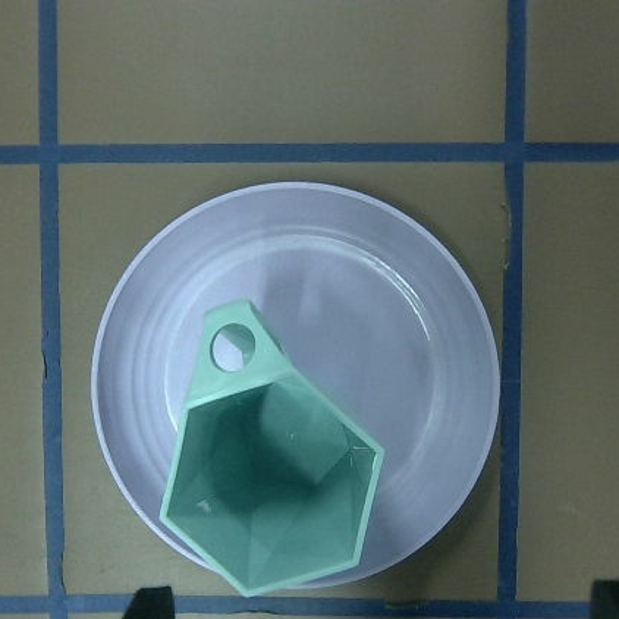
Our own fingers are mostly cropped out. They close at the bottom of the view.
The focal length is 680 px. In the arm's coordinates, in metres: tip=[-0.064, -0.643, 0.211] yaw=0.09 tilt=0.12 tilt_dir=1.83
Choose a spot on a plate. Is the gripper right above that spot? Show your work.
Plate: pixel (371, 308)
Where the gripper would land: (365, 509)
Offset right in the picture ≈ 0.007 m
Offset up in the picture ≈ 0.083 m
Picture right, in the arm's axes = (cos(yaw), sin(yaw)) = (cos(0.09), sin(0.09)) = (0.996, 0.090)
Picture up, in the arm's axes = (-sin(yaw), cos(yaw)) = (-0.090, 0.996)
Move = offset right × picture right + offset up × picture up = 0.007 × (0.996, 0.090) + 0.083 × (-0.090, 0.996) = (0.000, 0.083) m
Goal = tip + move = (-0.064, -0.643) + (0.000, 0.083) = (-0.064, -0.560) m
Distance to move = √(0.000² + 0.083²) = 0.083 m
Lined up (within 0.02 m)? 0.083 ≥ 0.02, so no
